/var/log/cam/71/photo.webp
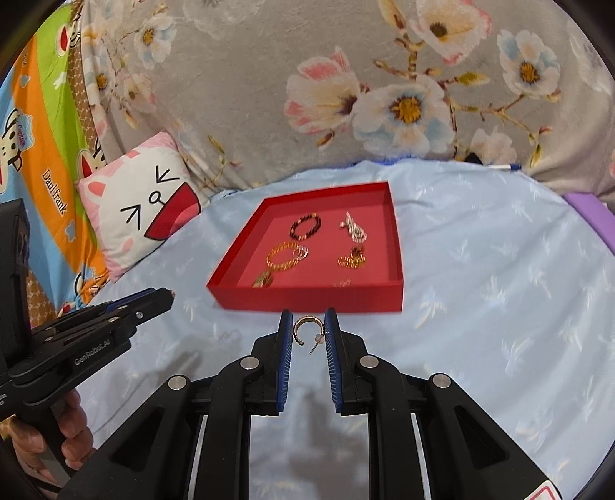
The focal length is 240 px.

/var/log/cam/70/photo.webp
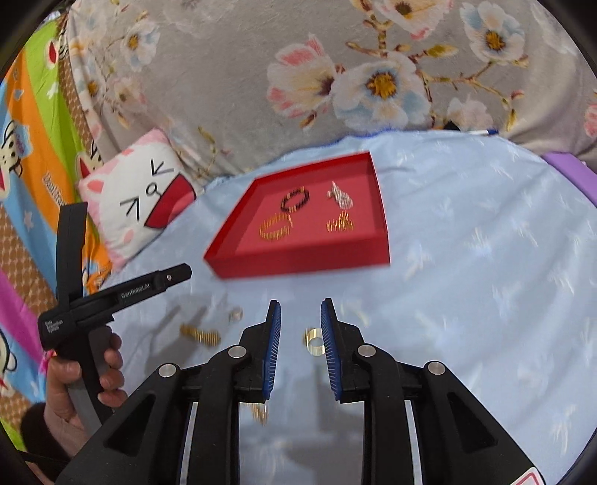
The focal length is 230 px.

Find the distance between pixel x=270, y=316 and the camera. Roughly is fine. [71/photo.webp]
29 centimetres
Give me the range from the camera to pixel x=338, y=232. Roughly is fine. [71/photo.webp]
39 centimetres
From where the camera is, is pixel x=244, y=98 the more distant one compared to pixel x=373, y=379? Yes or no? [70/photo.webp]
yes
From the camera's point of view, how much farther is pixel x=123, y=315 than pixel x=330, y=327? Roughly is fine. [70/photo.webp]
25 centimetres
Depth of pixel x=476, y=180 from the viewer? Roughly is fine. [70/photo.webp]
29 centimetres
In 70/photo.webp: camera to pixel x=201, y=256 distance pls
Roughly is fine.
41 centimetres
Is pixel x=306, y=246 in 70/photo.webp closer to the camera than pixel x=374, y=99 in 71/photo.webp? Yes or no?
yes
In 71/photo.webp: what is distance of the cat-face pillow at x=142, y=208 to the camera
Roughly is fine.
50 centimetres
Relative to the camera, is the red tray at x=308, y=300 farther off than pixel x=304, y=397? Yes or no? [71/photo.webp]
yes
